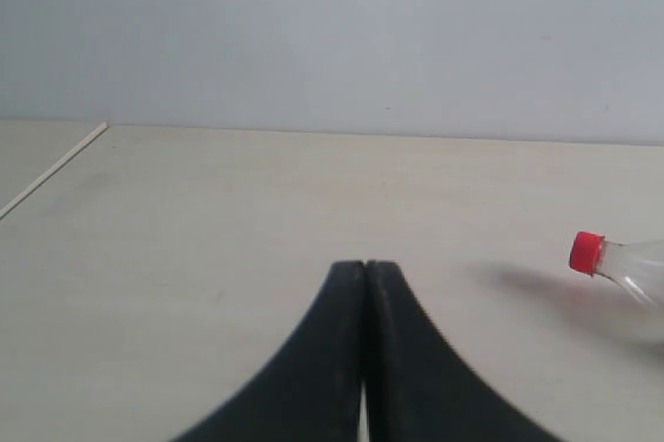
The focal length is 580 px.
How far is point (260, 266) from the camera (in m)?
0.461
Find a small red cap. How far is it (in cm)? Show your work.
Location: (587, 245)
Opposite edges: (580, 272), (590, 233)
Span in pixels = sqrt((590 - 580)**2 + (272 - 233)**2) = 40 px
True span ~ 2.8 cm
Depth = focal length * true span / span in pixels = 580 * 2.8 / 40 = 40.6 cm
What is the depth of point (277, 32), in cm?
62.4
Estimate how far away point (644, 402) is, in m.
0.341
